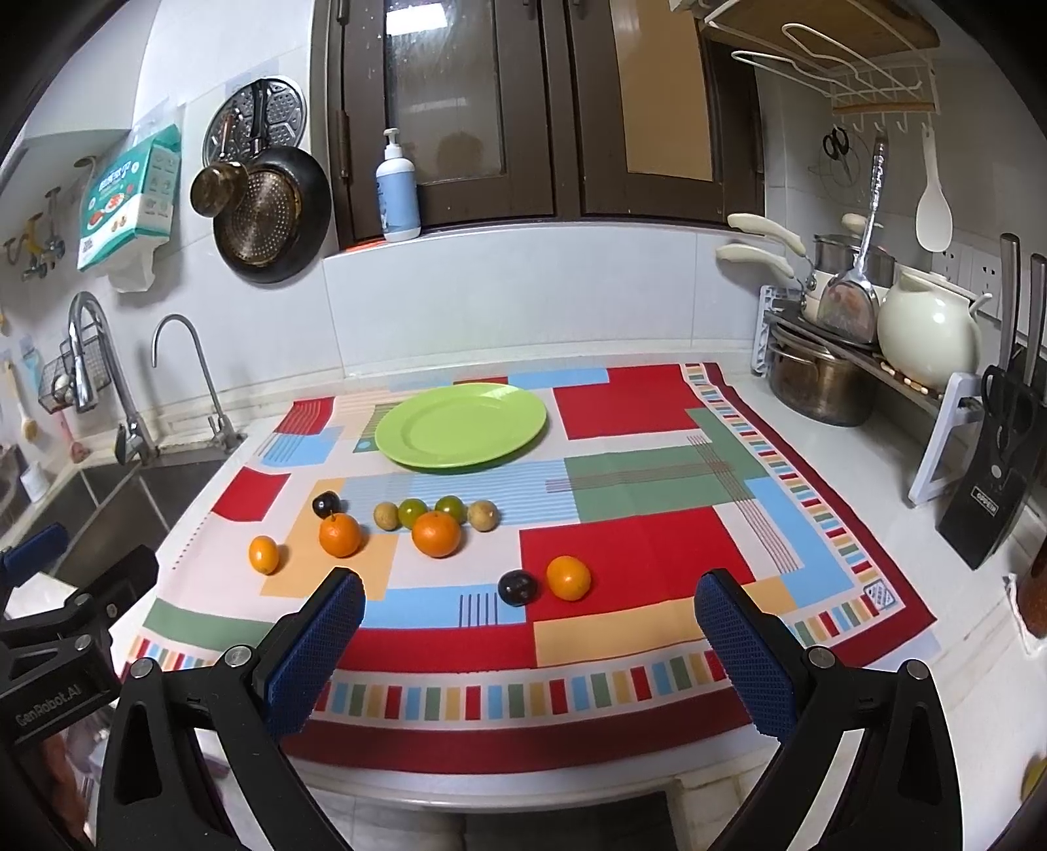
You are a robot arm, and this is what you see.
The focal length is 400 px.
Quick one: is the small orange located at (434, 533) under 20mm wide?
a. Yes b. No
b.

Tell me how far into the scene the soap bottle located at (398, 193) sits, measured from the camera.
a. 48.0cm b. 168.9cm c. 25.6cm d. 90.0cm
a.

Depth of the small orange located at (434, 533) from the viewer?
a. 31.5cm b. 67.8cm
a.

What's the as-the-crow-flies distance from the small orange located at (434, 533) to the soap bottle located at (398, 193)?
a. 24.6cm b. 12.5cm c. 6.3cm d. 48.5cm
d.

